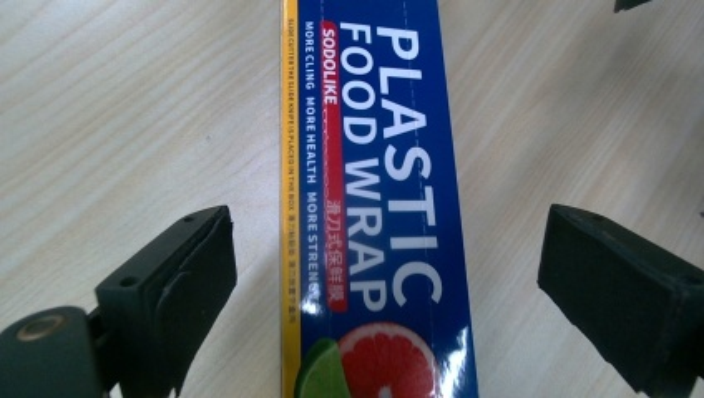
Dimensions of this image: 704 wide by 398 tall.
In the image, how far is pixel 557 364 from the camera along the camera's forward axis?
15.4 centimetres

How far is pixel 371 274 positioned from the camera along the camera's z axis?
0.096m

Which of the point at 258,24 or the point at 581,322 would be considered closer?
the point at 581,322

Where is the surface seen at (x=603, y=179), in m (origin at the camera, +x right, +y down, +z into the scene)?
(0.124, -0.010, 0.176)

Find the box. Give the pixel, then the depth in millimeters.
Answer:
[374,199], 101 millimeters

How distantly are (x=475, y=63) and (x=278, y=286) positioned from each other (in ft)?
0.458

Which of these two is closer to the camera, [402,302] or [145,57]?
[402,302]

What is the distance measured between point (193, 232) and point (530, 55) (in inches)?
7.21

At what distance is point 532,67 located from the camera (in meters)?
0.182

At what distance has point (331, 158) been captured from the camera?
0.101 metres

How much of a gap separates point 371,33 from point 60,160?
0.126 metres

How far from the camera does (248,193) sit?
0.481 ft

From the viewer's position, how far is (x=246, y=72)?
0.157 m

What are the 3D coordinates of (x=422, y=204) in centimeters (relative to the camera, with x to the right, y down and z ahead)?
(2.0, 0.2, 10.3)

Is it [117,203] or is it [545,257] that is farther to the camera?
[117,203]

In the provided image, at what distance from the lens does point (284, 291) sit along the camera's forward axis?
0.094 metres

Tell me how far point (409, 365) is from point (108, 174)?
130 mm

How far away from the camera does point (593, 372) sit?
15.6 cm
